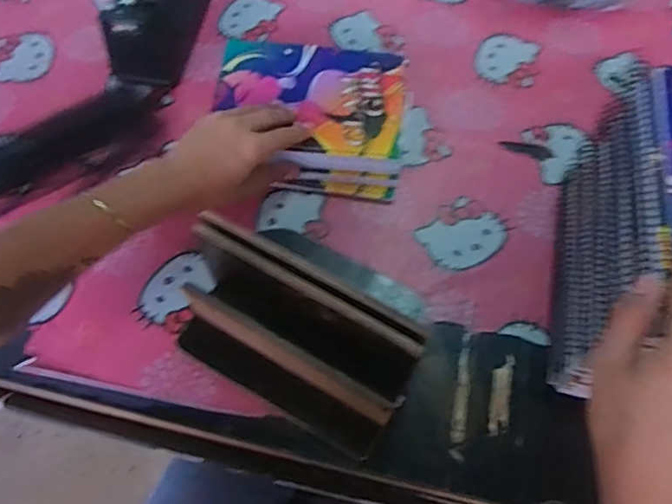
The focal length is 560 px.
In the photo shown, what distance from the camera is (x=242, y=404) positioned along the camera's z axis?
0.486 metres

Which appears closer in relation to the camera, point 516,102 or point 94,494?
point 516,102

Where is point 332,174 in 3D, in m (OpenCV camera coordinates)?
(-0.004, -0.079, 0.568)

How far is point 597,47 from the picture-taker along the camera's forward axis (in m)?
0.688

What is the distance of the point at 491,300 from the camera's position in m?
0.530

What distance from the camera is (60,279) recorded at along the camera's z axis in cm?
42.4

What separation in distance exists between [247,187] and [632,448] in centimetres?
38.3

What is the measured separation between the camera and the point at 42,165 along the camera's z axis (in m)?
0.586

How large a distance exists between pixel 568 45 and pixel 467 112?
0.559 feet

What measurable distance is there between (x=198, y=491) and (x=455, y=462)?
1.100ft

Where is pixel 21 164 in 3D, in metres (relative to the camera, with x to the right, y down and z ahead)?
(-0.336, -0.094, 0.588)

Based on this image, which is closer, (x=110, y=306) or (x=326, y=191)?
(x=110, y=306)

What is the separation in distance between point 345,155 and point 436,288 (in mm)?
160

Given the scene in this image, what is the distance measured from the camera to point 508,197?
1.909ft

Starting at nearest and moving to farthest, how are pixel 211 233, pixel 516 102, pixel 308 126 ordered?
pixel 211 233, pixel 308 126, pixel 516 102

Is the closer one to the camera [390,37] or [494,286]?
[494,286]

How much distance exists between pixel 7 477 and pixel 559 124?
4.628ft

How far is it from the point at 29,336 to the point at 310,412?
268 mm

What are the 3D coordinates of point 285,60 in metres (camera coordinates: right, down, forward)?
(-0.056, -0.211, 0.612)

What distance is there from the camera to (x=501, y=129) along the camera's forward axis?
2.049 feet

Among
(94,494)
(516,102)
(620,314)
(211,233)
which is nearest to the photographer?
(620,314)

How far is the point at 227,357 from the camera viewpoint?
500 millimetres

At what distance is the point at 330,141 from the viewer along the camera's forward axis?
1.836 feet
